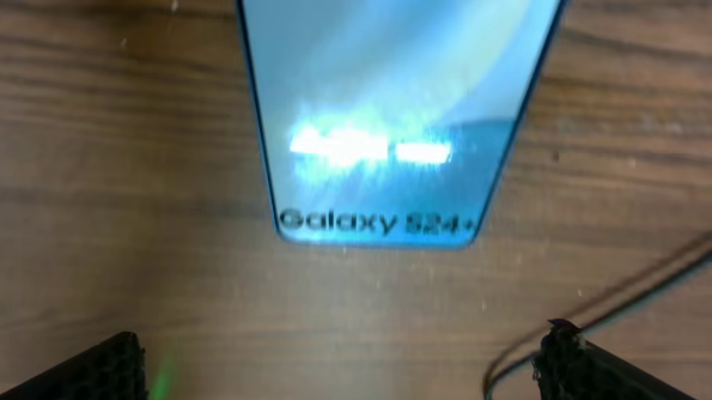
Q1. Say the move that gets the fingers lined up with the phone. Report lengths in centimeters. A rough figure will do. Tell me briefly.
A1. Just 2 cm to the right and 5 cm up.

Q2. What forward distance along the gripper's axis separates the fingertips from the phone? Report lengths in centimeters. A rough figure will do. Tell me briefly.
A2. 4 cm forward.

